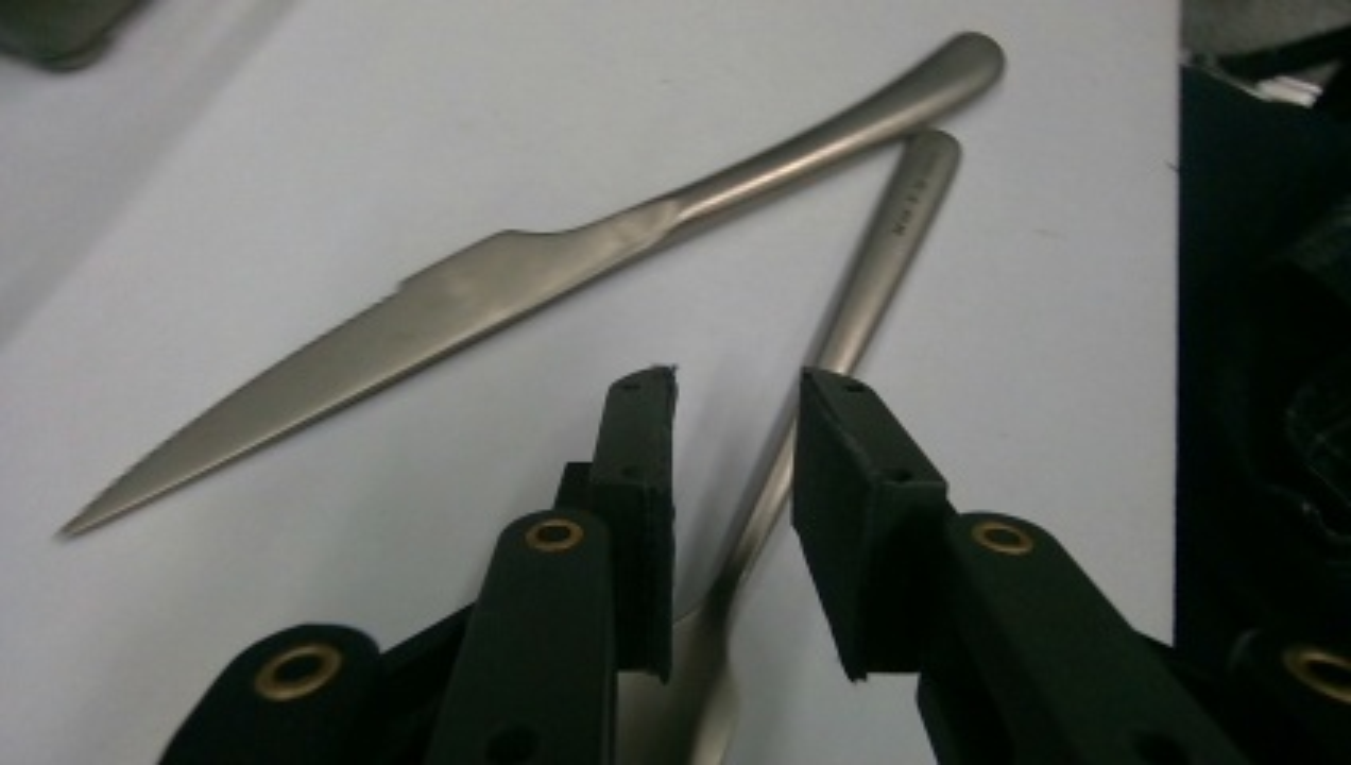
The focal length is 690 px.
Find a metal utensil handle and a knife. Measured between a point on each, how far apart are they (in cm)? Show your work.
Metal utensil handle: pixel (925, 170), depth ≈ 16.6 cm
Knife: pixel (514, 272), depth ≈ 14.7 cm
Gap across the image ≈ 9.8 cm
Depth gap = 16.6 − 14.7 = 1.9 cm
Straight-line distance = √(gap across the image² + depth gap²) = √(9.8² + 1.9²) = 10.0 cm
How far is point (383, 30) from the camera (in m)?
0.18
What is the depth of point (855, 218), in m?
0.16
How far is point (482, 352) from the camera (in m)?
0.14
